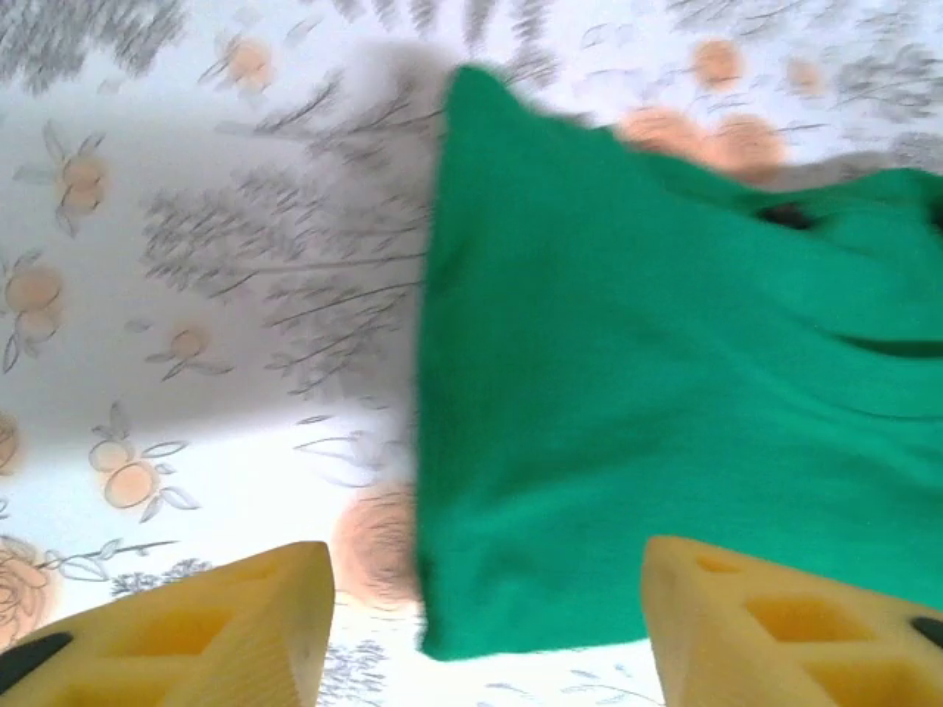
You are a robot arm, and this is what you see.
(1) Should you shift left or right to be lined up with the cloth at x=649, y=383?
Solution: Right
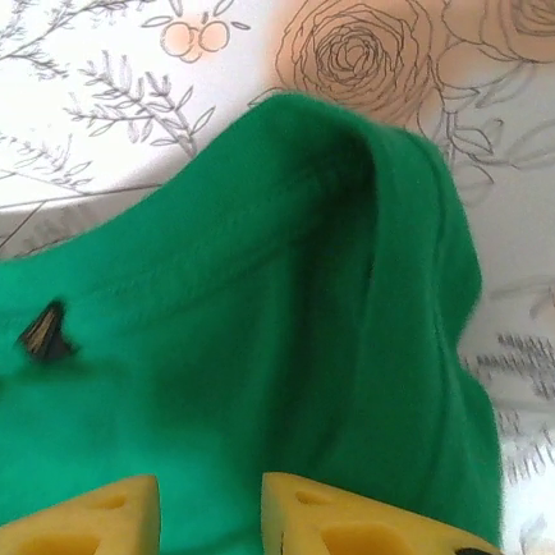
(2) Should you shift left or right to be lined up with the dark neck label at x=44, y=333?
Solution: Left
